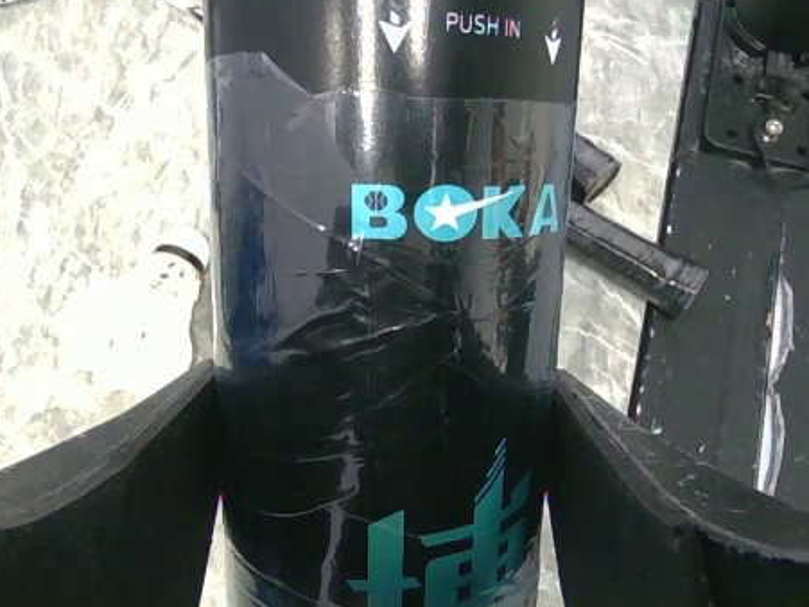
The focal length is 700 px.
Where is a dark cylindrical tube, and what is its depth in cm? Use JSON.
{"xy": [395, 29], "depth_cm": 9.2}
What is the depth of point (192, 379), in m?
0.131
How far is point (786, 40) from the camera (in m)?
0.401
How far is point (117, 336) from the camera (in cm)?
35.2
